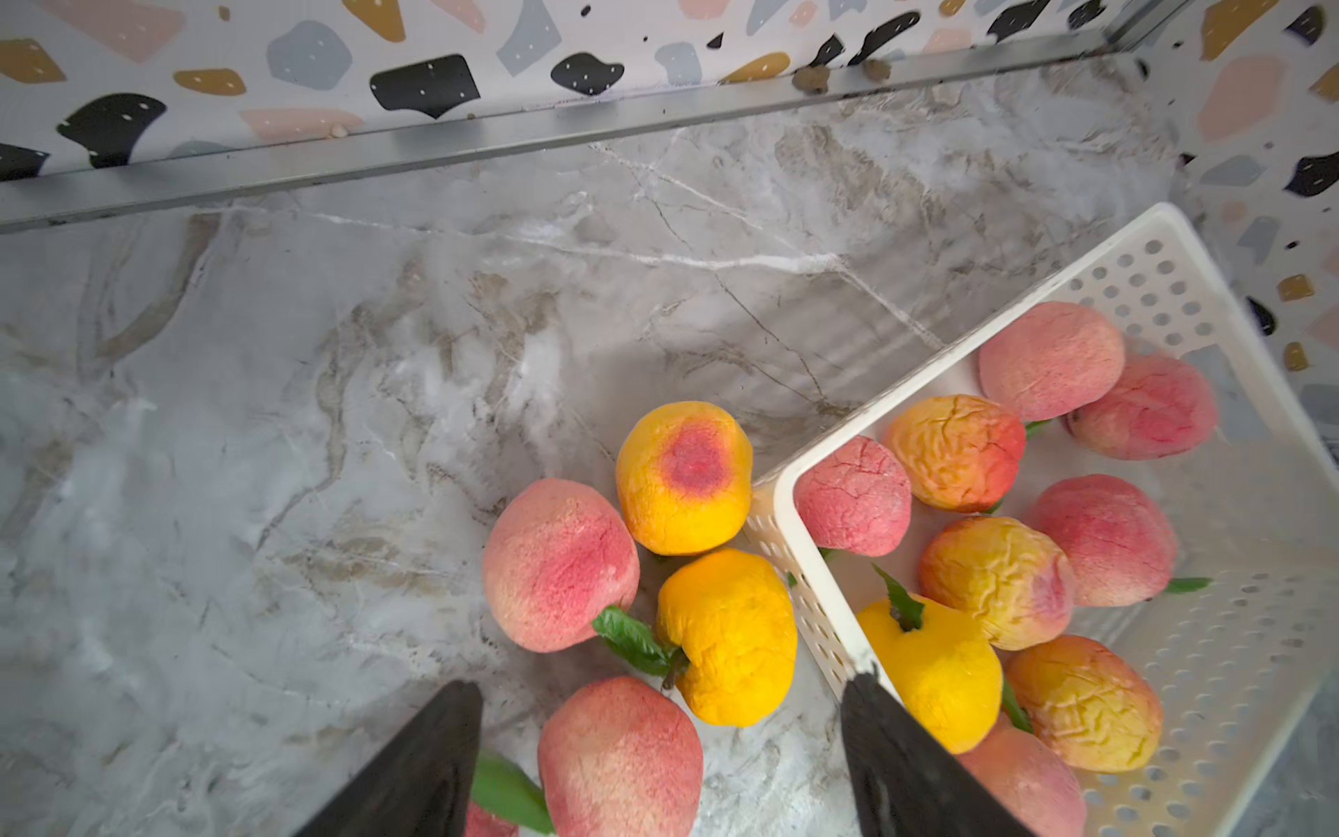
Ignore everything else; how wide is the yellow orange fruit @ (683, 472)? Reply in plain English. About 0.062m across.
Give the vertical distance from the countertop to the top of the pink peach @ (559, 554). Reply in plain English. Its top is 0.068m up.
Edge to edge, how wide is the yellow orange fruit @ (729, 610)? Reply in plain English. 0.052m
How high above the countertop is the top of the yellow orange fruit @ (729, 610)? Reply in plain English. It reaches 0.063m.
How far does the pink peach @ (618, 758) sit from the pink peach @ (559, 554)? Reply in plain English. Around 0.075m.
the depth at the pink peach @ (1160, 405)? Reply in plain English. The depth is 0.298m.
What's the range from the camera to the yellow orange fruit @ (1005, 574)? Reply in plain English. About 0.241m.
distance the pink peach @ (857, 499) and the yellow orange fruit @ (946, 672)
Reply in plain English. ~0.081m
